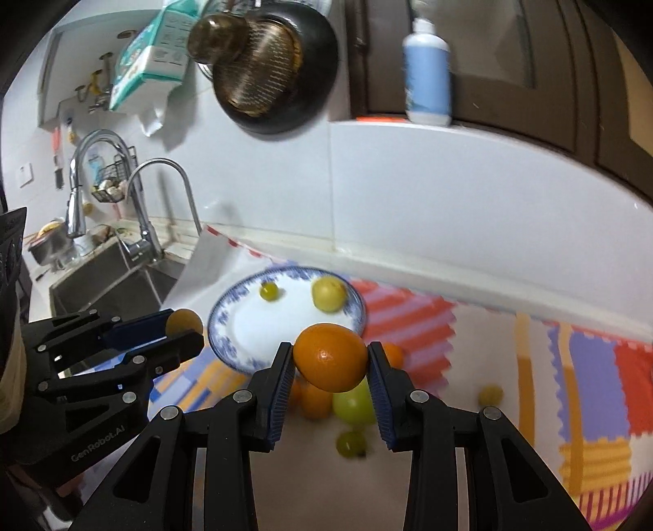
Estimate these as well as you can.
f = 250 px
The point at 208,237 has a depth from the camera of 407 mm.
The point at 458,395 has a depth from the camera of 229 mm.
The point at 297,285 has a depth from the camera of 399 mm.
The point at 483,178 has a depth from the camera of 249 mm.
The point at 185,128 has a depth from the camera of 398 mm.
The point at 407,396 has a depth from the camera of 78 mm.
